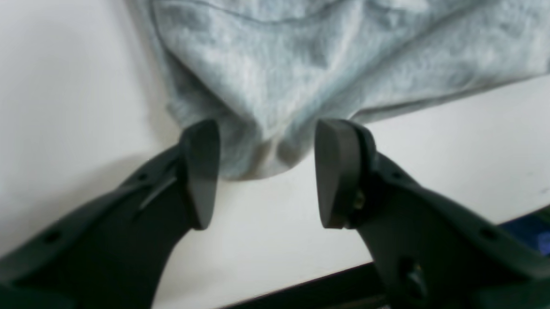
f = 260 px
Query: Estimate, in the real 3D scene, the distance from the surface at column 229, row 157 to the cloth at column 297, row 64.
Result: Roughly 6.9 cm in a straight line.
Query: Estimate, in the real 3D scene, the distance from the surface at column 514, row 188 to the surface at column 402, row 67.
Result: Roughly 11.3 cm in a straight line.
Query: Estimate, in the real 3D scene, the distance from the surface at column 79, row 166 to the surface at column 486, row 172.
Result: Roughly 28.0 cm in a straight line.
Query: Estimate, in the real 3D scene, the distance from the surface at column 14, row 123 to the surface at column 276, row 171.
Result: Roughly 19.8 cm in a straight line.
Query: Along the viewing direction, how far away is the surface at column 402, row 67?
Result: Looks like 14.3 cm.
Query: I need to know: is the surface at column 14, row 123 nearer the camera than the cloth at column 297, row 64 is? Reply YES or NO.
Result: NO
